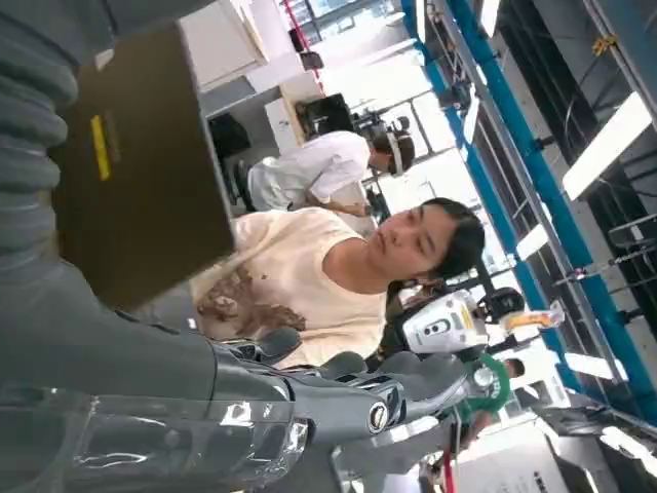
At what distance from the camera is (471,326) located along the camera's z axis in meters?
2.09

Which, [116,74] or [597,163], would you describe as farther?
[597,163]

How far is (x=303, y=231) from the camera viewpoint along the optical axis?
1.12 m

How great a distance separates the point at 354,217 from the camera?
3125 millimetres

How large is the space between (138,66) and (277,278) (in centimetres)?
68.8

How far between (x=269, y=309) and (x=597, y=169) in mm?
2843

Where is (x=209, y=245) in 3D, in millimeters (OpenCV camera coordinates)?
(-95, 0, 362)

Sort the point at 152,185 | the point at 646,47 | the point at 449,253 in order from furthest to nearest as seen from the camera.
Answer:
the point at 646,47
the point at 449,253
the point at 152,185

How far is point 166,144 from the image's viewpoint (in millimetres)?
412

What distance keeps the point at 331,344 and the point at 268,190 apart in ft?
6.33

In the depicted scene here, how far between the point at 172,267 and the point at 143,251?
4.4cm

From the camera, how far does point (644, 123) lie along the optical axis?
2.33 m

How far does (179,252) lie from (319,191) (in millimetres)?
2528

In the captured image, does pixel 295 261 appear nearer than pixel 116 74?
No

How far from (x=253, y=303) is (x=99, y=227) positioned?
0.67 metres

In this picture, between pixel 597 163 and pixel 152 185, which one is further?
pixel 597 163

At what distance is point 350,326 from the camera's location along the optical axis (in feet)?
3.45

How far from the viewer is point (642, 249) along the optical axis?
197.8cm

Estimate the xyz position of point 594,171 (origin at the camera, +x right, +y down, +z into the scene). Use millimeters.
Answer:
(1876, -532, 3012)

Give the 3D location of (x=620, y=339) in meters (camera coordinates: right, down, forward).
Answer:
(2.611, 0.833, 3.793)

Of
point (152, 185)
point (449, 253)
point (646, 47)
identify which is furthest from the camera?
point (646, 47)

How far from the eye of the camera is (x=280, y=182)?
110.72 inches

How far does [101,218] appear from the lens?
0.45 meters
